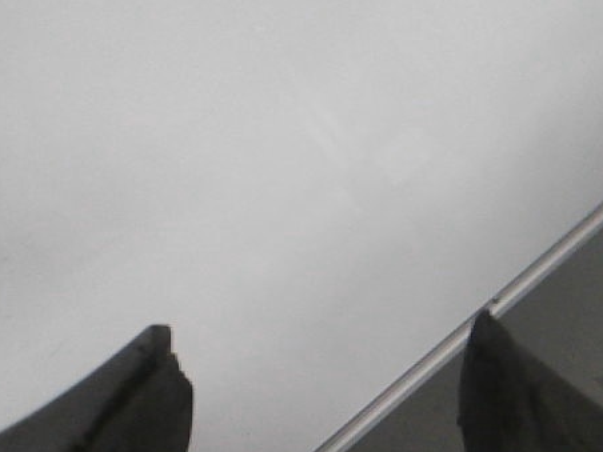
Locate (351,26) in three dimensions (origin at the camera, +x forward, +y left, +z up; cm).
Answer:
(32.7, -2.5, 10.0)

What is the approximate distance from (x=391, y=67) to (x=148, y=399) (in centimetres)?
27.8

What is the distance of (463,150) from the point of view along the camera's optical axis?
0.381 meters

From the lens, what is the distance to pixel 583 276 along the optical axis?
44.23 inches

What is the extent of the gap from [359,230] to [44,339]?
0.565 feet

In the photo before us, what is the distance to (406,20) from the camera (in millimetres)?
338

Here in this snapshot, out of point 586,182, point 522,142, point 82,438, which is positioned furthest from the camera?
point 586,182

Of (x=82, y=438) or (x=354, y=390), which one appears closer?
(x=82, y=438)

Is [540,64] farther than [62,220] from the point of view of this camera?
Yes

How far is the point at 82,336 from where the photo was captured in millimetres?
328

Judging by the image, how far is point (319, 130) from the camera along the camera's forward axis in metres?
0.340

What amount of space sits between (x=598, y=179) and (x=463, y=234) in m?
0.108

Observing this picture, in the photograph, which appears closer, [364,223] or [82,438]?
[82,438]

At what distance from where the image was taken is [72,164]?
0.973 ft

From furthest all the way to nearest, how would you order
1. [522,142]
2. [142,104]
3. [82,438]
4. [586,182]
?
[586,182], [522,142], [142,104], [82,438]

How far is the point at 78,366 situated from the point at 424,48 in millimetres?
242

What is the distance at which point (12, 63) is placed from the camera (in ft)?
0.893

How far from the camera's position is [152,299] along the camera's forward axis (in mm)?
336

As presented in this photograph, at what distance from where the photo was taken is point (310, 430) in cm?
41.2

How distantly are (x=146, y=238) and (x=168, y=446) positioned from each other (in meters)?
0.224

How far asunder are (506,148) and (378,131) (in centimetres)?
9.1

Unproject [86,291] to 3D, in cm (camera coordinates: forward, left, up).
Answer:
(32.0, 10.3, -3.1)

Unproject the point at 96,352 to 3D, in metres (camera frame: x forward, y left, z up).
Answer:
(0.334, 0.102, -0.063)
